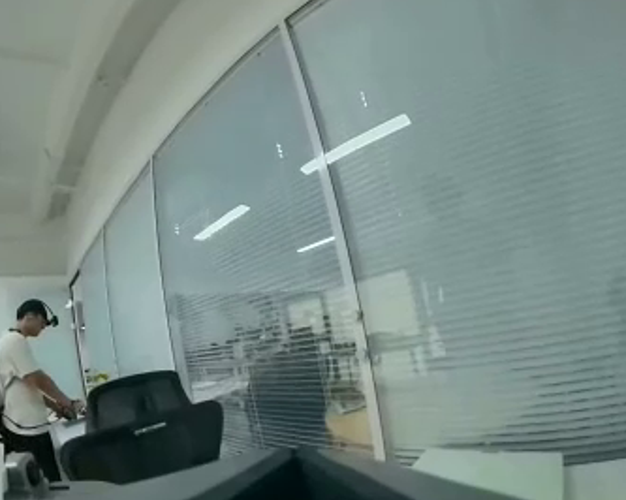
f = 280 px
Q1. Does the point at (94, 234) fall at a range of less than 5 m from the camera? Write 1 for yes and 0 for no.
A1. 1

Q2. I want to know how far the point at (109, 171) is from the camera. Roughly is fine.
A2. 2.0 m.

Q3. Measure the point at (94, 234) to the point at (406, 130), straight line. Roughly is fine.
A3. 2.6 m.

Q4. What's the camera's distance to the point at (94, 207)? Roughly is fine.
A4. 2.2 m.

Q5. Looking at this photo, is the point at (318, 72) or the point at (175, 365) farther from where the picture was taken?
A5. The point at (175, 365).

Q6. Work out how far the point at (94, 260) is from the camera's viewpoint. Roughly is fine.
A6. 2.2 m.

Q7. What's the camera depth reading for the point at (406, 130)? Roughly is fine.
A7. 0.7 m.

